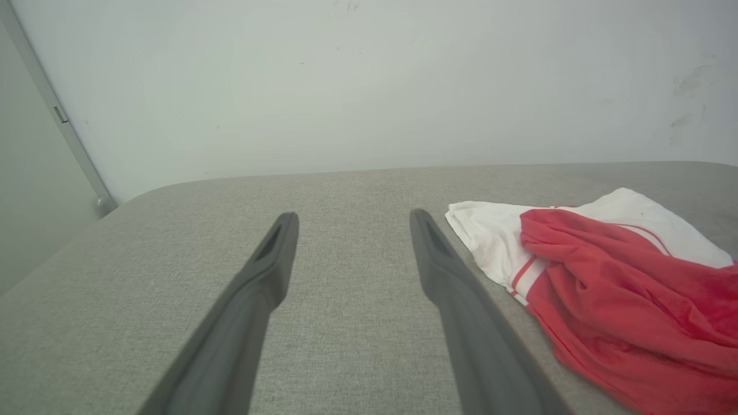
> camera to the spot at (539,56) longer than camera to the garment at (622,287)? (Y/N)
Y
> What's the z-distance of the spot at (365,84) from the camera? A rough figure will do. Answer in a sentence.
Relative to the camera, the spot at (365,84) sits at a depth of 58 cm.
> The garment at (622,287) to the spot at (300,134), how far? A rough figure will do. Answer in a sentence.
The estimated distance from the spot at (300,134) to the garment at (622,287) is 59 cm.
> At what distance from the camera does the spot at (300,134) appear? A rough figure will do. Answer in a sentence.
Seen from the camera, the spot at (300,134) lies at a depth of 63 cm.
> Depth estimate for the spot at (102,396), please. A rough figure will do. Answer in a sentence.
The camera is separated from the spot at (102,396) by 18 cm.
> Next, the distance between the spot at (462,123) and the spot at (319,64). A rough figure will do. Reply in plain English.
Straight-line distance, the spot at (462,123) to the spot at (319,64): 33 cm.
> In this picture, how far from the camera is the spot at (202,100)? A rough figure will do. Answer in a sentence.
In this image, the depth of the spot at (202,100) is roughly 60 cm.
